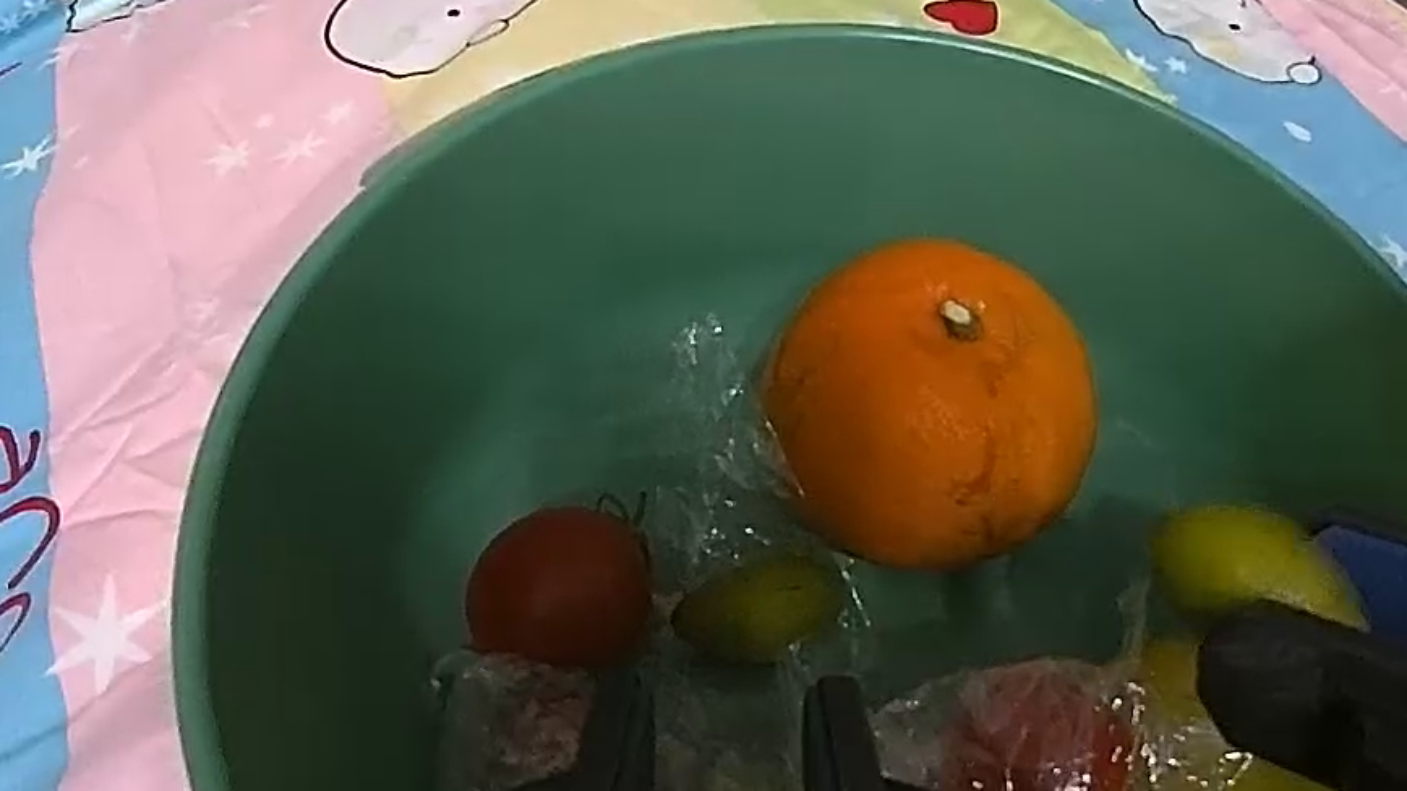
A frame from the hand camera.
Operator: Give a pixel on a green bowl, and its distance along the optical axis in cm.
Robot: (349, 303), 14.2 cm
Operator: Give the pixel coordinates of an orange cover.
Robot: No orange cover in this image.
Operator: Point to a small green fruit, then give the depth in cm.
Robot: (757, 610), 17.3 cm
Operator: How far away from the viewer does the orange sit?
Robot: ~16.8 cm.
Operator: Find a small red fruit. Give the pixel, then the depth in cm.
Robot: (560, 584), 16.9 cm
